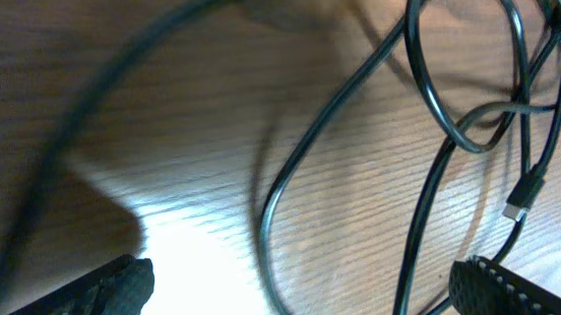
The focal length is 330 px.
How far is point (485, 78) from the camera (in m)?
0.161
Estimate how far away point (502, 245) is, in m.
0.212
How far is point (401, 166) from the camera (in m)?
0.148
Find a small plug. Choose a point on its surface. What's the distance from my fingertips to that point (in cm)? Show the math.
Where the fingertips would meet: at (300, 275), depth ≈ 9.5 cm
Small plug: at (521, 198), depth ≈ 16.4 cm
Ahead = object depth - fingertip depth = 16.4 - 9.5 = 6.9 cm
Right of the fingertips ≈ 11.0 cm
Down from the fingertips ≈ -1.4 cm
Straight-line distance = sqrt(ahead^2 + right^2 + down^2) = sqrt(6.9^2 + 11.0^2 + (-1.4)^2) = 13.1 cm
